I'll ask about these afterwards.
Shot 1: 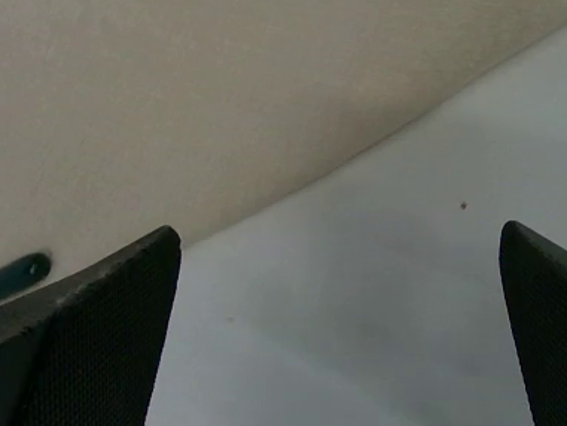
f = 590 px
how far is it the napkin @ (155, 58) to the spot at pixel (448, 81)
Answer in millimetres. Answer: approximately 136 millimetres
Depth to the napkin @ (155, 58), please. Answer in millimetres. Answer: approximately 263 millimetres
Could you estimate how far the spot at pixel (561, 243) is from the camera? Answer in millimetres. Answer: approximately 166 millimetres
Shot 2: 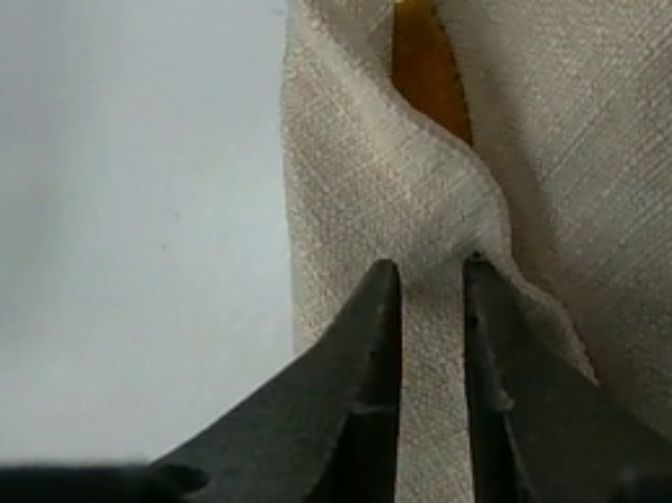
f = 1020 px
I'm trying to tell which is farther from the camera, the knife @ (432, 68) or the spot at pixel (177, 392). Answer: the spot at pixel (177, 392)
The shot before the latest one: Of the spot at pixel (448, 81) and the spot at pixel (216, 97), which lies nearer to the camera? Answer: the spot at pixel (448, 81)
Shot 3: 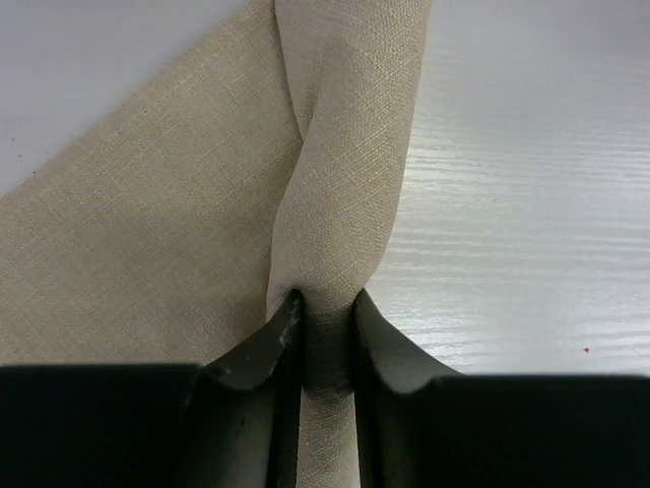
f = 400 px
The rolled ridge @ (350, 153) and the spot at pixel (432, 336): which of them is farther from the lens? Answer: the spot at pixel (432, 336)
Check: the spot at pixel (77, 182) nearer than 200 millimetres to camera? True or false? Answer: true
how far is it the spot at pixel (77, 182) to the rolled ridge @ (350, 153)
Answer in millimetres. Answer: approximately 103 millimetres
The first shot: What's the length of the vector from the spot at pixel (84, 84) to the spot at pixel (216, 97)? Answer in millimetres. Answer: approximately 81 millimetres
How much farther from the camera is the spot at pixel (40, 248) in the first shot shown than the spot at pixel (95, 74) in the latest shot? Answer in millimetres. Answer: 136 millimetres
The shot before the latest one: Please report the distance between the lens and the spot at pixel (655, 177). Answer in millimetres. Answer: approximately 120 millimetres
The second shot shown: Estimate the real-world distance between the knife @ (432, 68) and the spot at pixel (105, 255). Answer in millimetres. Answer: approximately 151 millimetres
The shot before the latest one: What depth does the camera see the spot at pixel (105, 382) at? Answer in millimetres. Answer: approximately 297 millimetres
